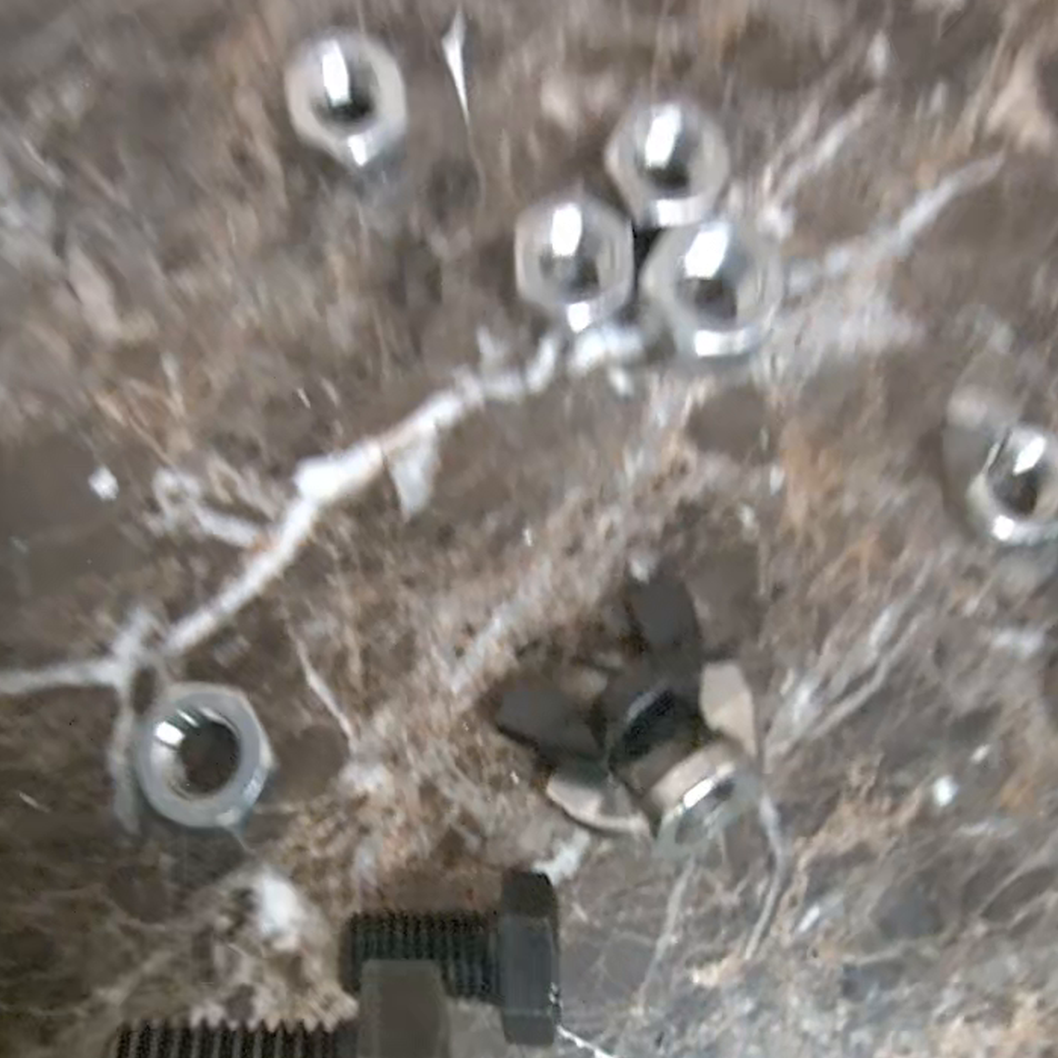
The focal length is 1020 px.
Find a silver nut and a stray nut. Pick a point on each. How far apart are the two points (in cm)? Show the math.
Silver nut: at (665, 143), depth ≈ 18.7 cm
Stray nut: at (574, 236), depth ≈ 18.5 cm
Gap across the image ≈ 2.4 cm
Depth gap = 18.7 - 18.5 = 0.2 cm
Distance = √(gap across the image² + depth gap²) = √(2.4² + 0.2²) = 2.4 cm
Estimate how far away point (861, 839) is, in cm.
17.5
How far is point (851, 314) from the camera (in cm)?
19.1
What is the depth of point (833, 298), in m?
0.191
